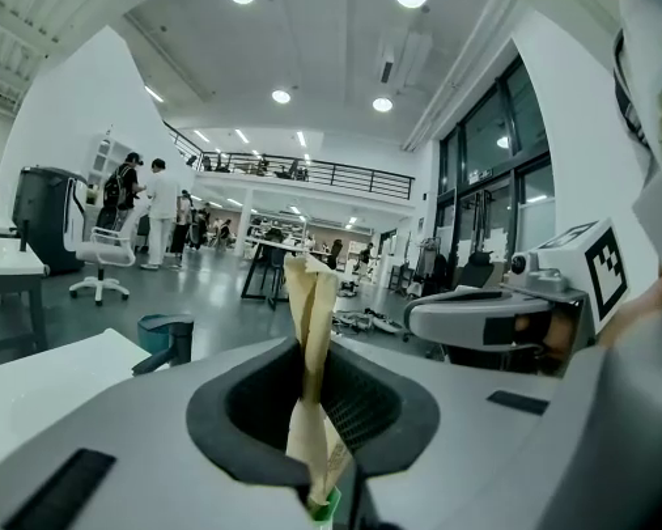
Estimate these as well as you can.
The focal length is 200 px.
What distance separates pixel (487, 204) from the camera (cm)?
331.4

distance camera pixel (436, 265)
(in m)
4.326

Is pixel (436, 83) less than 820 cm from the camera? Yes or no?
Yes.

